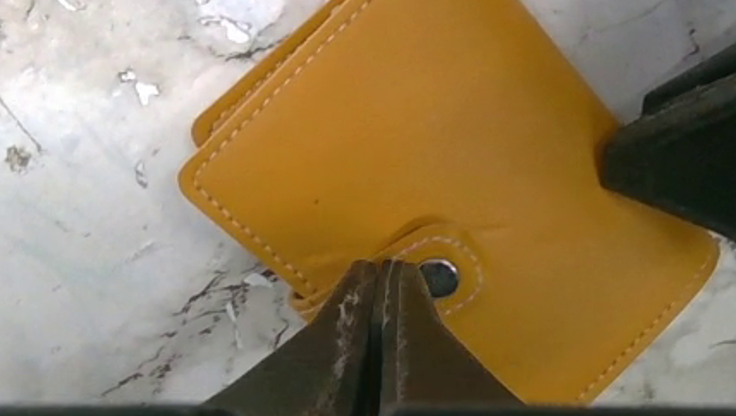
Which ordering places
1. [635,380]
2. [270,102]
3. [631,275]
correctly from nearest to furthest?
[270,102]
[631,275]
[635,380]

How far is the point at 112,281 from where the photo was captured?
17.3 cm

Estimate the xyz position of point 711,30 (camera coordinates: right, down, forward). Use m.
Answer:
(0.082, -0.043, 0.171)

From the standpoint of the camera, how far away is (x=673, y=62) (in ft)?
0.565

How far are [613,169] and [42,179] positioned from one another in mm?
123

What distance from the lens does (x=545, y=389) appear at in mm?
172

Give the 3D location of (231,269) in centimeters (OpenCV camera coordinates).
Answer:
(-3.1, 1.4, 17.5)

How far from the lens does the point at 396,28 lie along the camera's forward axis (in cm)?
14.7

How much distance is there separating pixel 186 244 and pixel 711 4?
0.135 metres

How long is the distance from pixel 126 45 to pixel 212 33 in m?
0.018

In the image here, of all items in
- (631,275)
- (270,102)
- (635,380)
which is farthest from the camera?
(635,380)

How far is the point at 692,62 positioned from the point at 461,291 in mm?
79

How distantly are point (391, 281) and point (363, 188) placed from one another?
1.16 inches

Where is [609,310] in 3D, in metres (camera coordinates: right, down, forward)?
(0.056, 0.023, 0.168)

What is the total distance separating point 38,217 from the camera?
168 millimetres

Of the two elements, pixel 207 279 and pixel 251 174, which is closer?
pixel 251 174

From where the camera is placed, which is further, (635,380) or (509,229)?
(635,380)

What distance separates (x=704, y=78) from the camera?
0.498 ft

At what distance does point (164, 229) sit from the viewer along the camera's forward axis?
171mm

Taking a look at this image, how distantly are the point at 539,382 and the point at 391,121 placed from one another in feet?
0.231

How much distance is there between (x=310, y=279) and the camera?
15.8 centimetres

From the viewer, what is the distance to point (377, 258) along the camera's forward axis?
0.155 metres
